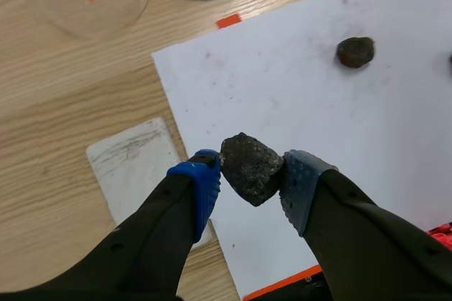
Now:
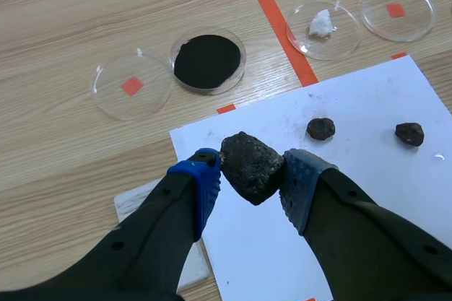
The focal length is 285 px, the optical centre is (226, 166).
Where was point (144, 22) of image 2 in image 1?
out of view
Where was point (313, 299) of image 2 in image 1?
hidden
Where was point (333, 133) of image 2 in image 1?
[372, 57]
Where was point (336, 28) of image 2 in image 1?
out of view
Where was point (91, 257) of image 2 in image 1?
on the gripper
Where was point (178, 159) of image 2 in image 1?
[166, 93]
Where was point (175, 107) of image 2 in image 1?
[157, 18]
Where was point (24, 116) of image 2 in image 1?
out of view
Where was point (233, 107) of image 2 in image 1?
[238, 19]
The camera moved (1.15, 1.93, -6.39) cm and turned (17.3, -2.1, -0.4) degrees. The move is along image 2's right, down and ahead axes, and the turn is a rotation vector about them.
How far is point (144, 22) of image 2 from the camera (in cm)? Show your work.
In image 1: out of view, so can't triangulate
Depth by eye ~ 35.8 cm
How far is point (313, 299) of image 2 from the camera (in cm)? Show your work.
In image 1: hidden, so can't triangulate
Depth by eye ~ 25.0 cm
